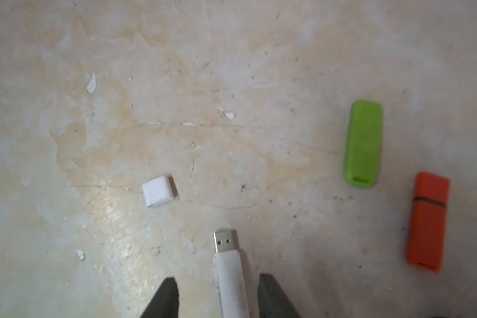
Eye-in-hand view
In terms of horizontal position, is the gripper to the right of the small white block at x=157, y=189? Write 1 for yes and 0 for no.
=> 1
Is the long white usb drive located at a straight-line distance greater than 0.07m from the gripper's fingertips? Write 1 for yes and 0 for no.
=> 0
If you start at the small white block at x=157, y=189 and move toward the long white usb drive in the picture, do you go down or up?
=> down
